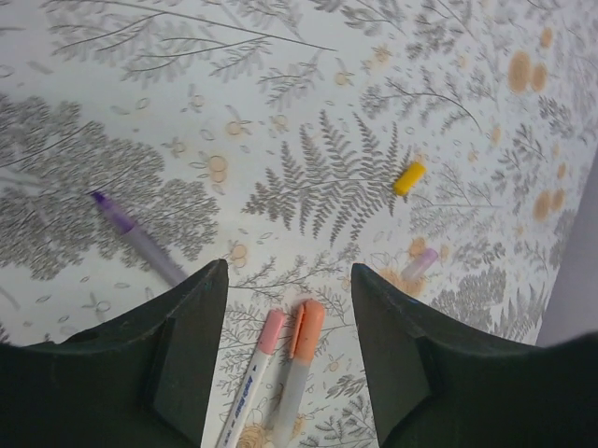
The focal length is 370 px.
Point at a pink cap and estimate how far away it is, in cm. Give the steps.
Position in the image: (275, 321)
Edge pixels: (263, 352), (279, 310)
Apparent size = sqrt((279 - 263)**2 + (352 - 310)**2) = 45 px
Actual size ~ 3.2 cm
Depth = focal length * actual size / apparent size = 370 * 3.2 / 45 = 26.3 cm
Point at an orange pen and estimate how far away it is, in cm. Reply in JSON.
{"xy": [310, 313], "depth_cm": 27.0}
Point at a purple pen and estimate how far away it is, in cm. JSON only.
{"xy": [125, 226], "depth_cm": 20.3}
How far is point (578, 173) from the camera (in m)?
0.495
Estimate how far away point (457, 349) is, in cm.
6.3
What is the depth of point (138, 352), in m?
0.065
